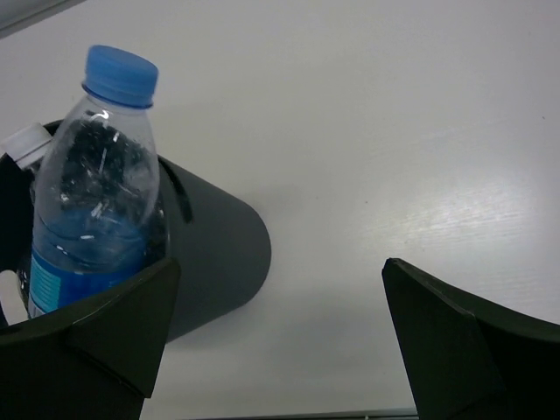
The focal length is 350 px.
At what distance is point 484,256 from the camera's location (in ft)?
1.23

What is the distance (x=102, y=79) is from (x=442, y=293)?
0.18 metres

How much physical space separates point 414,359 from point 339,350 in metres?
0.31

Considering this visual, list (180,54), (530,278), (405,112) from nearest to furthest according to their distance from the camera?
(530,278), (405,112), (180,54)

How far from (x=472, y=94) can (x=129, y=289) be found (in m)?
0.43

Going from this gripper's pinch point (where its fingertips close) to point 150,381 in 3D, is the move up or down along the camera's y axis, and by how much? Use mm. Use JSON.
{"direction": "down", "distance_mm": 35}

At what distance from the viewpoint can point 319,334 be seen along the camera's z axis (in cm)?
41.5

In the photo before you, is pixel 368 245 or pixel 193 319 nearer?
pixel 193 319

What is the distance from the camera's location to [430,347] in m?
0.10

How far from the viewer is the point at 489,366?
7.1 cm

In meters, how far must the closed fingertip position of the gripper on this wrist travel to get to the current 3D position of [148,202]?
0.11

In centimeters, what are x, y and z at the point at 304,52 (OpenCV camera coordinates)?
(2.4, -21.8, 46.3)

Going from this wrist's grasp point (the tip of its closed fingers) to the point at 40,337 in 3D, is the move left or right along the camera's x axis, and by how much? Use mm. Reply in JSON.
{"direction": "left", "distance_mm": 45}

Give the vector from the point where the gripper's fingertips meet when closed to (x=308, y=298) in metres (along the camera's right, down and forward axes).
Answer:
(0.030, 0.082, 0.275)

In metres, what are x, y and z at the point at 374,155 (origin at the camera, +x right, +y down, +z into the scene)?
(0.108, -0.072, 0.421)

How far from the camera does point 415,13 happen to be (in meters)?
0.43

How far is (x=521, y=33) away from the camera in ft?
1.28

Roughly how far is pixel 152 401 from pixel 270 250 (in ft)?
0.88

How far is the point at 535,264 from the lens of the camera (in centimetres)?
35.9

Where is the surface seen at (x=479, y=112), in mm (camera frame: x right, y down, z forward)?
(222, -117, 392)

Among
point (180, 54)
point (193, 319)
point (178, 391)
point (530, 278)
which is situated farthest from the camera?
point (180, 54)

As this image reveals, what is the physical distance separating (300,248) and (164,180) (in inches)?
9.00

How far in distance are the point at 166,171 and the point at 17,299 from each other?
0.51 m

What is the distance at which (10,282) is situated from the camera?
57.3cm

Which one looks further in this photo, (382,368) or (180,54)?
(180,54)

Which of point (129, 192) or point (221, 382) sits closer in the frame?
point (129, 192)

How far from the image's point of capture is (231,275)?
328 millimetres
